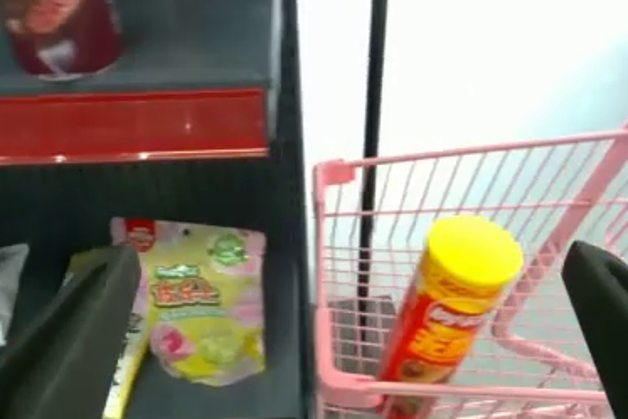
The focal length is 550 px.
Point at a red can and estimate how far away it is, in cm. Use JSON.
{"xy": [59, 15], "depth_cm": 31.5}
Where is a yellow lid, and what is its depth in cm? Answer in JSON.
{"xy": [473, 248], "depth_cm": 41.0}
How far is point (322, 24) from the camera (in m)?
2.376
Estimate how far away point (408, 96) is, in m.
2.149
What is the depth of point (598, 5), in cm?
263.2
